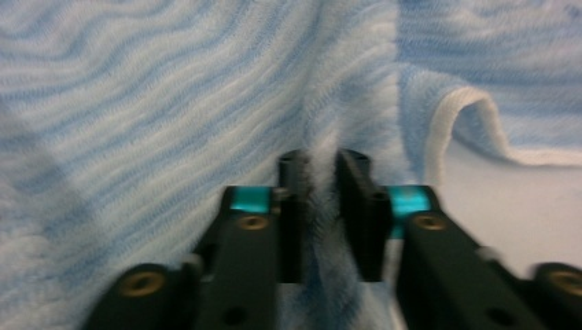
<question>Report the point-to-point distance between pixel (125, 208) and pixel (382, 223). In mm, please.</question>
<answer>100</answer>
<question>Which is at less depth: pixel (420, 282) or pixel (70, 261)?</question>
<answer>pixel (420, 282)</answer>
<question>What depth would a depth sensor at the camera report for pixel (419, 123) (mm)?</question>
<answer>123</answer>
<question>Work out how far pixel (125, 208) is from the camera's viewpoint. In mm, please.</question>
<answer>120</answer>
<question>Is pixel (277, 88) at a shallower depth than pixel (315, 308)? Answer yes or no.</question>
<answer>No.</answer>
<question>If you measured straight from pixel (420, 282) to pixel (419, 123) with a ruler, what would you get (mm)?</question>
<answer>80</answer>
